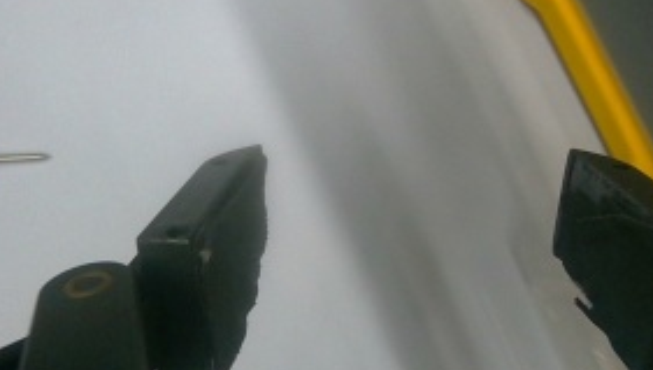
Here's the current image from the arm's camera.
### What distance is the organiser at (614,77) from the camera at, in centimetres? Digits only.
20.5

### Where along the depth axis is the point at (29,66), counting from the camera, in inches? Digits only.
8.6

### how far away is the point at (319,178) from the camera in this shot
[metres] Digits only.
0.222

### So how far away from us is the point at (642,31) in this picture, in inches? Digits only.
7.2

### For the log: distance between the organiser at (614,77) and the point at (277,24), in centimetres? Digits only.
14.9

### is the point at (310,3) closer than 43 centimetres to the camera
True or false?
true

